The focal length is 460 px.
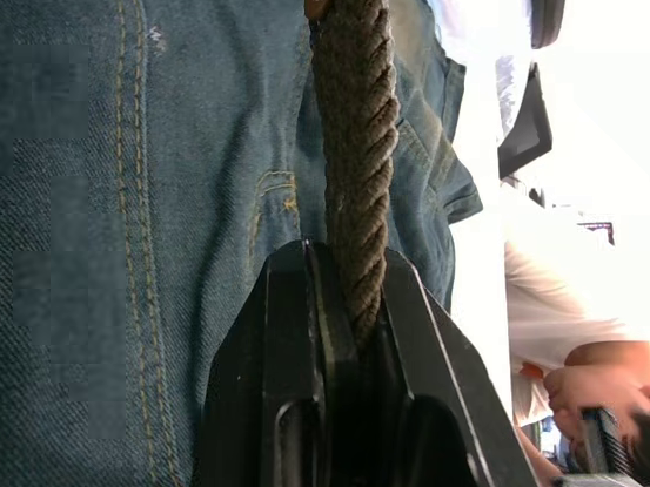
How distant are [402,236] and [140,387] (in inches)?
7.70

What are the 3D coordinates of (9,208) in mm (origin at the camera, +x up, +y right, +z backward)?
(8, -69, -98)

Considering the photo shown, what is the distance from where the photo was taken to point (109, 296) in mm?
116

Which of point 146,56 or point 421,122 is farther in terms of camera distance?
point 421,122

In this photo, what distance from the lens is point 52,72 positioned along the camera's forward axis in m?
0.11

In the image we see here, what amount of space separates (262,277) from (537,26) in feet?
1.66

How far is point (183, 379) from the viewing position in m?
0.13

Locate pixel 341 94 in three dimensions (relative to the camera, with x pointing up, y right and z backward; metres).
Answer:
(0.024, 0.002, -0.074)

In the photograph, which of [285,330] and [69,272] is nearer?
[285,330]

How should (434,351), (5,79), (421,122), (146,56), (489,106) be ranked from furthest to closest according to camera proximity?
(489,106)
(421,122)
(146,56)
(5,79)
(434,351)

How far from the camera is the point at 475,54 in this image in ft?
1.64

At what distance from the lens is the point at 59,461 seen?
0.336ft

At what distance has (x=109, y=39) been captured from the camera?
121 mm

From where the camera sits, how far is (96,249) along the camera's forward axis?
115mm

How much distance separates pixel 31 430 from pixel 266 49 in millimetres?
149

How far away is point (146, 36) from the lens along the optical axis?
0.13 meters

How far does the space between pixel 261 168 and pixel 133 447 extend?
0.324 ft

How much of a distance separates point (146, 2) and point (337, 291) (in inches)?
4.50

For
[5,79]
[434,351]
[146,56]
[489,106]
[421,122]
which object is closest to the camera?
[434,351]

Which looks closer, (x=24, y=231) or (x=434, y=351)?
(x=434, y=351)

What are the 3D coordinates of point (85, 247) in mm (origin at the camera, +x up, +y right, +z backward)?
(-1, -59, -112)

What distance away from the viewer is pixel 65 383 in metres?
0.10

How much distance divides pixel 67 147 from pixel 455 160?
11.96 inches
